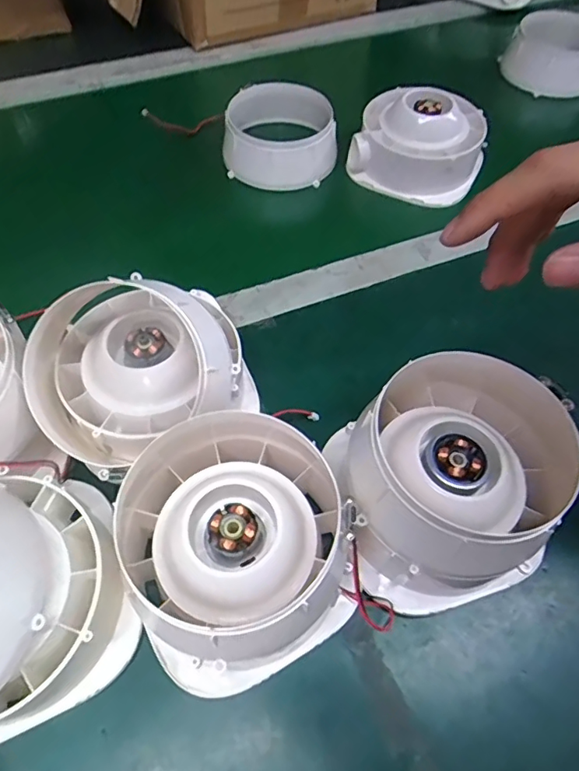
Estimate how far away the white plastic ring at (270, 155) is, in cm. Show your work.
Edges: (223, 140), (336, 139)
Actual size ~ 12.7 cm
Apparent size = sqrt((336 - 223)**2 + (140 - 139)**2) = 113 px
Focal length ~ 520 px
Depth = focal length * actual size / apparent size = 520 * 12.7 / 113 = 58.4 cm
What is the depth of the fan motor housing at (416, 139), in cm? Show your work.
Edges: (349, 147), (486, 146)
Actual size ~ 14.8 cm
Apparent size = sqrt((486 - 349)**2 + (147 - 146)**2) = 137 px
Depth = focal length * actual size / apparent size = 520 * 14.8 / 137 = 56.2 cm
